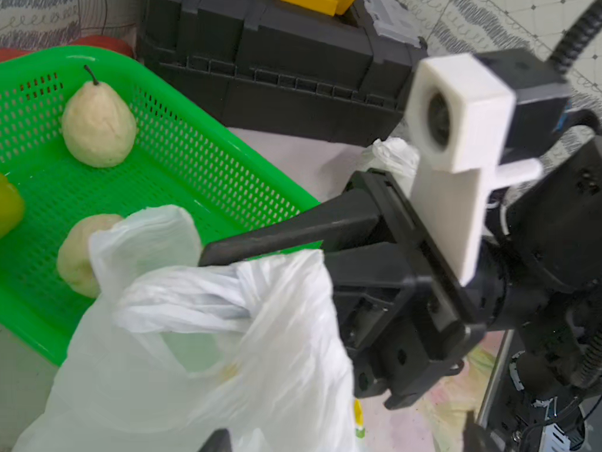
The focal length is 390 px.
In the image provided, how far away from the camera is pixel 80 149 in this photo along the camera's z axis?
0.46 m

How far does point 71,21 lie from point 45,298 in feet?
1.26

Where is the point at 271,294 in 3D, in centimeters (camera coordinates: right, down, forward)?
(-1.0, 2.3, 14.5)

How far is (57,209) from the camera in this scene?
45.3cm

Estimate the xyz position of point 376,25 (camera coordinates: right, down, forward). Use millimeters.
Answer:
(113, -275, 571)

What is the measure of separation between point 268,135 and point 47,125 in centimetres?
28.1

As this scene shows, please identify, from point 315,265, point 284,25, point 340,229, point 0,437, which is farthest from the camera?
point 284,25

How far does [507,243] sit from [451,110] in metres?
0.12

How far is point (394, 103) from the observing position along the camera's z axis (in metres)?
0.62

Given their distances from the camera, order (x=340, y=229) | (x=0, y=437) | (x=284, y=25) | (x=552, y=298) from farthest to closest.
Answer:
1. (x=284, y=25)
2. (x=0, y=437)
3. (x=552, y=298)
4. (x=340, y=229)

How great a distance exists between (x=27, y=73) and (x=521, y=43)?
0.67 m

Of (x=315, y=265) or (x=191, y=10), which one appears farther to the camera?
(x=191, y=10)

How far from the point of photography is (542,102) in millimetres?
120

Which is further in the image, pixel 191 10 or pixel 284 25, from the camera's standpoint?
pixel 284 25

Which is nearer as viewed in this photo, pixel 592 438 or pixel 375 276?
pixel 375 276

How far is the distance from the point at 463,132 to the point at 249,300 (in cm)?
9.2

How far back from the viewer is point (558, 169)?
189 millimetres

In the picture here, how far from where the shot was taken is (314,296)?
141mm

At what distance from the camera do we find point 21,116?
1.461 feet

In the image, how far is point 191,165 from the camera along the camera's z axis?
0.50 meters

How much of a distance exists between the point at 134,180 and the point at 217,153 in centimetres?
11.0

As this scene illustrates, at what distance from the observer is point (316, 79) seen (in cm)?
56.3

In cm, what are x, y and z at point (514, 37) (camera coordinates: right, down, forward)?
(35.1, -28.9, 60.9)
